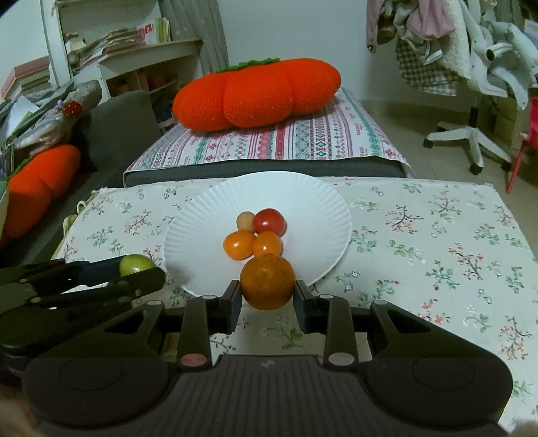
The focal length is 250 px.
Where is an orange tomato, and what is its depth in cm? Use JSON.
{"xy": [268, 241], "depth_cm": 26.2}
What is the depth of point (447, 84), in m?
0.71
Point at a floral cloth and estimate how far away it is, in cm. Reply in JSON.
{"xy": [443, 251], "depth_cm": 24.9}
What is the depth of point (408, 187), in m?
0.35
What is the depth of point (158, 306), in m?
0.09
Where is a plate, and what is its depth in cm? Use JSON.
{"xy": [316, 214], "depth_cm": 29.3}
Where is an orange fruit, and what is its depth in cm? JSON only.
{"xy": [268, 276], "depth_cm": 13.4}
